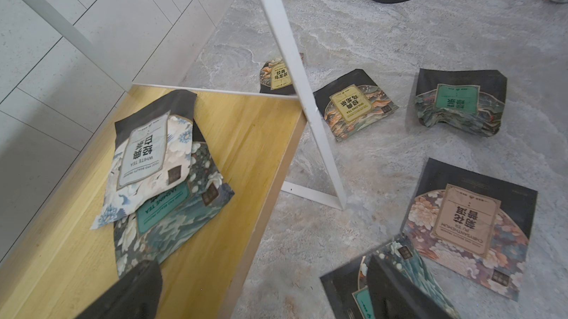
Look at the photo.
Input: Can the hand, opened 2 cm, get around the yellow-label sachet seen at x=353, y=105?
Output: No
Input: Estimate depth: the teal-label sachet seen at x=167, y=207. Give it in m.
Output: Close to 0.129 m.
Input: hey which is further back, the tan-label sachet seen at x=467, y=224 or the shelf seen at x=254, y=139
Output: The tan-label sachet is farther.
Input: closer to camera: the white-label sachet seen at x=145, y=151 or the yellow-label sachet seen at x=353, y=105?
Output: Should be the white-label sachet.
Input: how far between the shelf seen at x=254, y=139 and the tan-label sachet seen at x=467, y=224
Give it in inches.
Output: Around 8.1 in.
